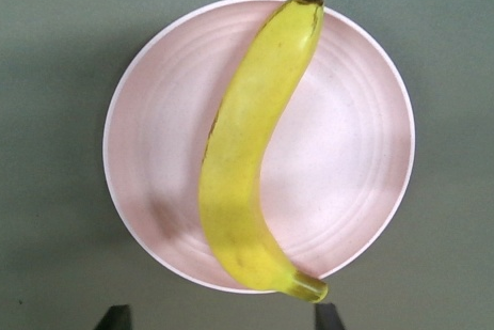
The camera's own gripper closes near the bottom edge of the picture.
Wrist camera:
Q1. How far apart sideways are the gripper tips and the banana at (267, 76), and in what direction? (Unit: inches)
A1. From here, 0.8 in right.

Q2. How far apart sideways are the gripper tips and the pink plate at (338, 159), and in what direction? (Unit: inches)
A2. From here, 2.8 in right.

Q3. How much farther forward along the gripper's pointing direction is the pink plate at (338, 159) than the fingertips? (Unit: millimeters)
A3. About 120 mm along the axis.

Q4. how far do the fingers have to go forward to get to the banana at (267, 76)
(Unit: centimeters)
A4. Looks like 7.2 cm.

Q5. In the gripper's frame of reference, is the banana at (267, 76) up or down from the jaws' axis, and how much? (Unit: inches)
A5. Go 4.0 in up.

